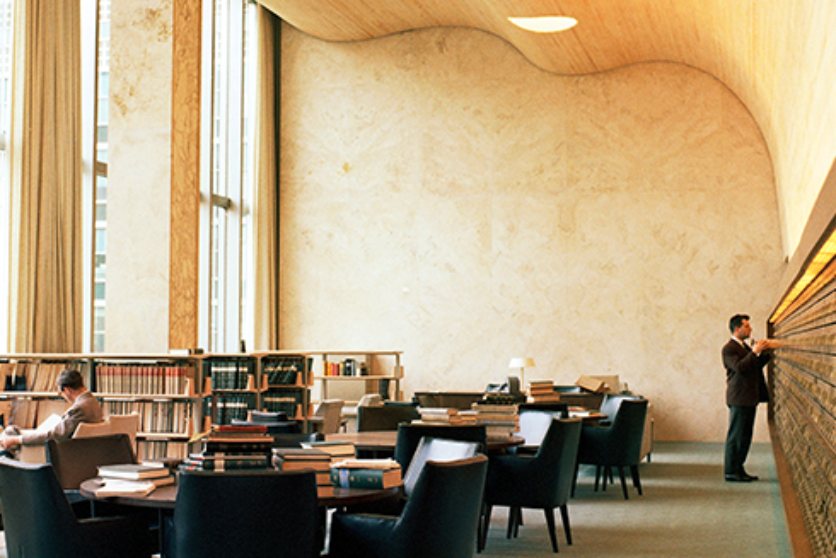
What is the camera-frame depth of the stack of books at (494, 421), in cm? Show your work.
Edges: (475, 418), (518, 418)
Physical size parallel to the image plane ~ 29.8 cm
Size in pixels = 518 - 475 = 43 px
Focal length ~ 960 px
Distance from the camera = focal length * physical size / size in pixels = 960 * 29.8 / 43 = 665.3 cm
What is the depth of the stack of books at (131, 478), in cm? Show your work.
Edges: (102, 480), (174, 477)
Physical size parallel to the image plane ~ 30.3 cm
Size in pixels = sqrt((174 - 102)**2 + (480 - 477)**2) = 72 px
Distance from the camera = focal length * physical size / size in pixels = 960 * 30.3 / 72 = 404.0 cm
